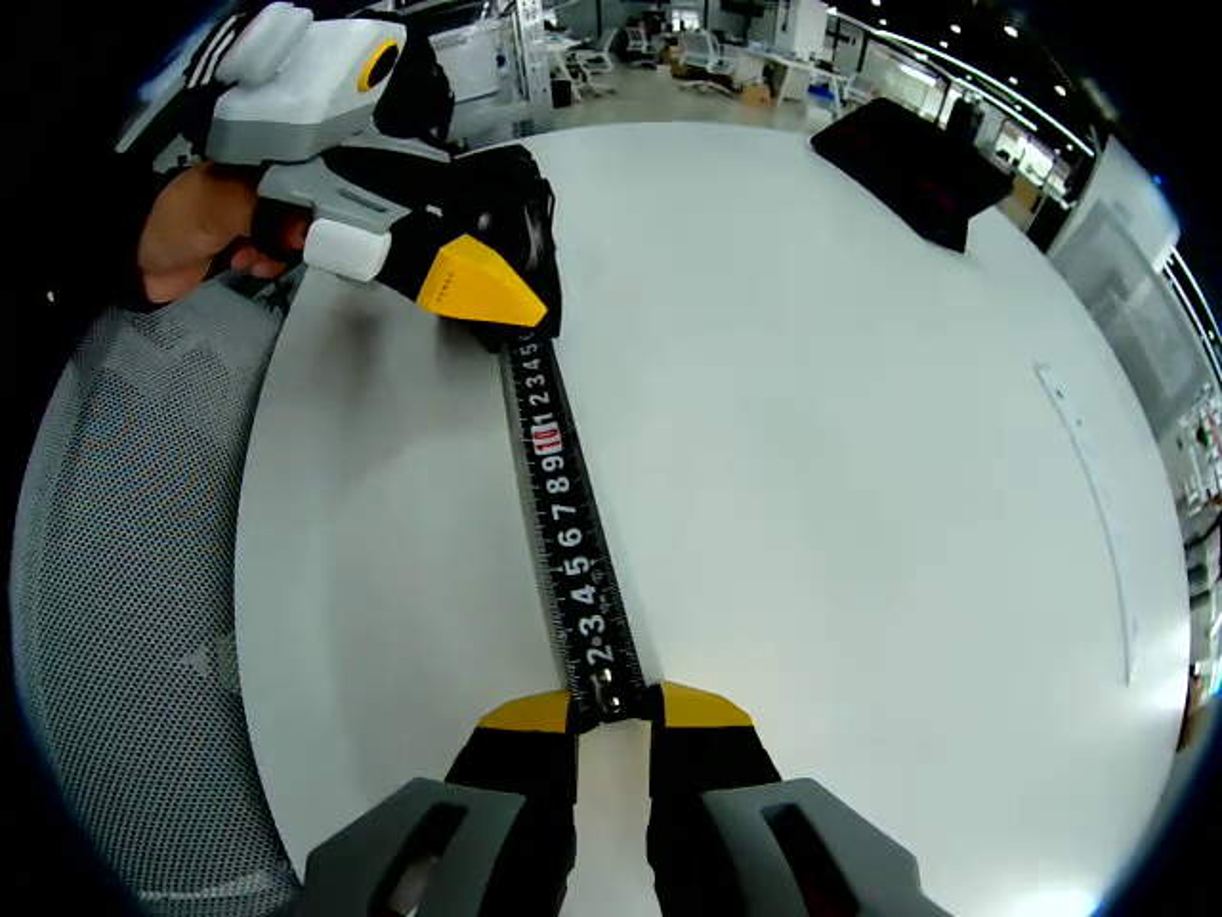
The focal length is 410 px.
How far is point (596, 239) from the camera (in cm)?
22.6
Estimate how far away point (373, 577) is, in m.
0.14
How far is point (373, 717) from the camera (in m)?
0.12
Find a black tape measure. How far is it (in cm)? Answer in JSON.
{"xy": [579, 587], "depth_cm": 11.9}
